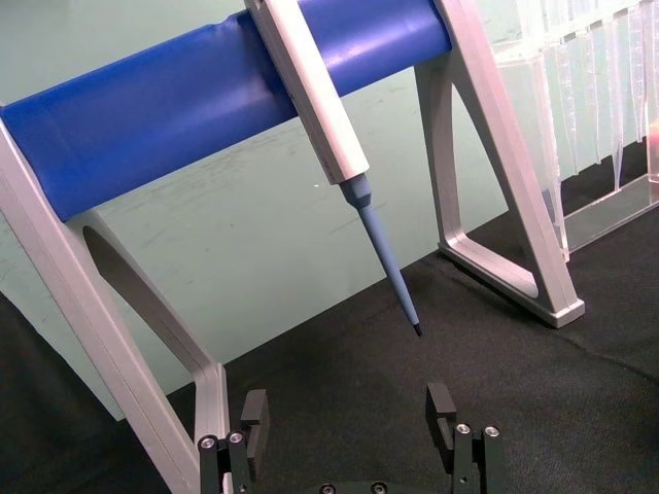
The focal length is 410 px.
How do pixel column 320, row 20 and pixel column 503, row 29 compare, which is closer to the camera?
Answer: Pixel column 320, row 20
Tell me the distance from the viewpoint to pixel column 495, row 325.
Answer: Around 0.321 meters
which of pixel column 184, row 439 and pixel column 194, row 353 does the camera see from farther away
Answer: Pixel column 194, row 353
camera to pixel column 23, row 219 distance pls
Answer: Around 0.218 meters
How far is it from pixel column 23, row 219 over to pixel column 317, row 283?
Answer: Around 0.563 meters
What's the camera depth reading for pixel column 317, row 283?
Answer: Around 0.755 meters
How far are pixel column 194, row 353 and pixel column 495, row 325 from each other?
Answer: Around 0.261 meters
